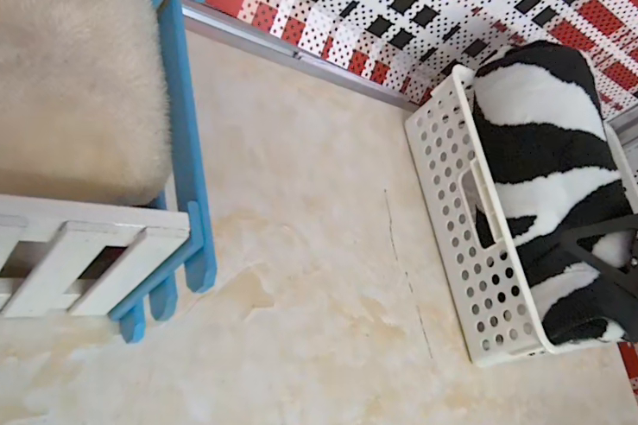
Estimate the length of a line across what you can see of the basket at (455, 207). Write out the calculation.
True size ≈ 24.7 cm
Opposite edges: (416, 111), (544, 353)
Size in the image = sqrt((544 - 416)^2 + (353 - 111)^2) = 274 px
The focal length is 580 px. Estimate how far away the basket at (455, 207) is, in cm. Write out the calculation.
Depth = focal length * true size / size in the image = 580 * 24.7 / 274 = 52.3 cm
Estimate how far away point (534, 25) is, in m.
0.613
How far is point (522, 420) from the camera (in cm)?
53.3
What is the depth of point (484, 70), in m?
0.552
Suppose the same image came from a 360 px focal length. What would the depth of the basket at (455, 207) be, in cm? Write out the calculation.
Depth = focal length * true size / size in the image = 360 * 24.7 / 274 = 32.5 cm
